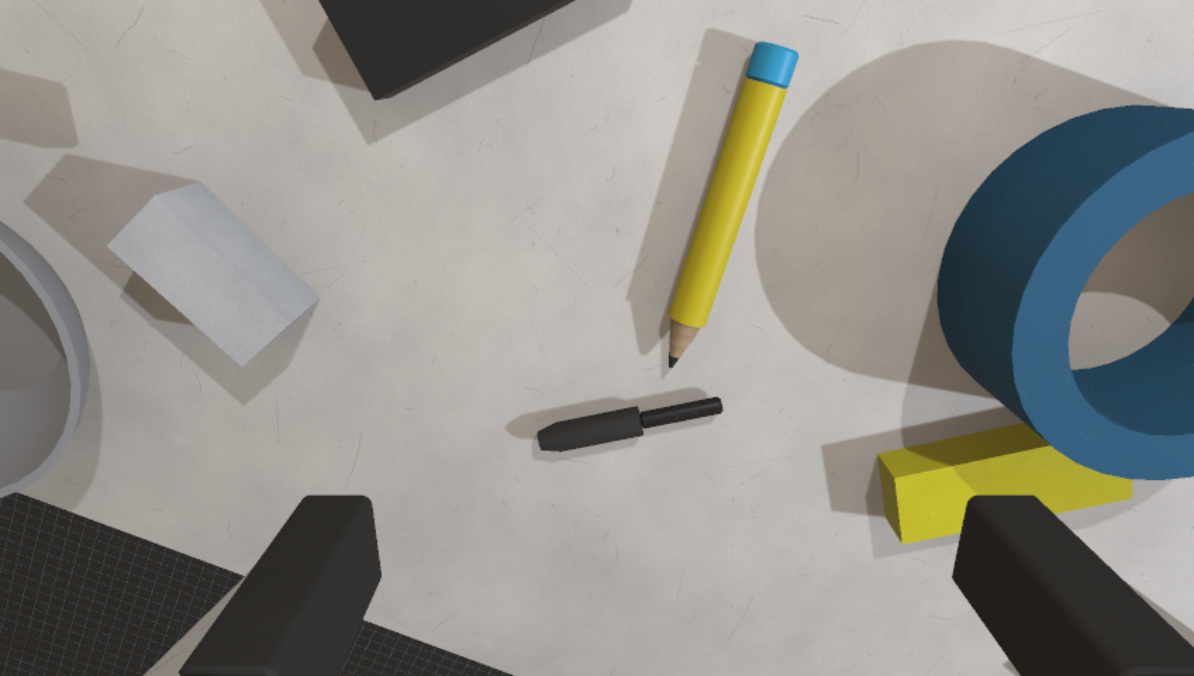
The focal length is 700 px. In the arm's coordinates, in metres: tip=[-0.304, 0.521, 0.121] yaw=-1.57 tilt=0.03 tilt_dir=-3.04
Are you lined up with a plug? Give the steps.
Plug: pixel (620, 424)
Going straight down, the gripper lands at: (630, 275)
Gap right in the image ≈ -0.003 m
Gap up in the image ≈ -0.052 m
Image right, in the arm's axes = (cos(yaw), sin(yaw)) = (cos(-1.57), sin(-1.57)) = (0.001, -1.000)
Image up, in the arm's axes = (-sin(yaw), cos(yaw)) = (1.000, 0.001)
Move = gap right × image right + gap up × image up = -0.003 × (0.001, -1.000) + (-0.052) × (1.000, 0.001) = (-0.052, 0.003) m
Target = tip + move = (-0.304, 0.521) + (-0.052, 0.003) = (-0.356, 0.524) m
Length of the move = √((-0.052)² + 0.003²) = 0.052 m
Lined up (within 0.02 m)? 0.052 ≥ 0.02, so no
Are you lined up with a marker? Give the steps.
Marker: pixel (730, 190)
Going straight down, the gripper lands at: (630, 275)
Gap right in the image ≈ 0.030 m
Gap up in the image ≈ 0.032 m
Image right, in the arm's axes = (cos(yaw), sin(yaw)) = (cos(-1.57), sin(-1.57)) = (0.001, -1.000)
Image up, in the arm's axes = (-sin(yaw), cos(yaw)) = (1.000, 0.001)
Move = gap right × image right + gap up × image up = 0.030 × (0.001, -1.000) + 0.032 × (1.000, 0.001) = (0.032, -0.030) m
Target = tip + move = (-0.304, 0.521) + (0.032, -0.030) = (-0.272, 0.491) m
Length of the move = √(0.032² + (-0.030)²) = 0.044 m
Lined up (within 0.02 m)? 0.044 ≥ 0.02, so no
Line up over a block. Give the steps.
Block: pixel (213, 269)
Going straight down, the gripper lands at: (630, 275)
Gap right in the image ≈ -0.129 m
Gap up in the image ≈ 0.010 m
Image right, in the arm's axes = (cos(yaw), sin(yaw)) = (cos(-1.57), sin(-1.57)) = (0.001, -1.000)
Image up, in the arm's axes = (-sin(yaw), cos(yaw)) = (1.000, 0.001)
Move = gap right × image right + gap up × image up = -0.129 × (0.001, -1.000) + 0.010 × (1.000, 0.001) = (0.010, 0.129) m
Target = tip + move = (-0.304, 0.521) + (0.010, 0.129) = (-0.294, 0.650) m
Length of the move = √(0.010² + 0.129²) = 0.129 m
Lined up before the move (within 0.02 m)? 0.129 ≥ 0.02, so no
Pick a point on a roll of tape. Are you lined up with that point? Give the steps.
Roll of tape: pixel (1039, 278)
Going straight down, the gripper lands at: (630, 275)
Gap right in the image ≈ 0.110 m
Gap up in the image ≈ 0.014 m
Image right, in the arm's axes = (cos(yaw), sin(yaw)) = (cos(-1.57), sin(-1.57)) = (0.001, -1.000)
Image up, in the arm's axes = (-sin(yaw), cos(yaw)) = (1.000, 0.001)
Move = gap right × image right + gap up × image up = 0.110 × (0.001, -1.000) + 0.014 × (1.000, 0.001) = (0.014, -0.110) m
Target = tip + move = (-0.304, 0.521) + (0.014, -0.110) = (-0.290, 0.411) m
Length of the move = √(0.014² + (-0.110)²) = 0.111 m
Lined up (within 0.02 m)? 0.111 ≥ 0.02, so no
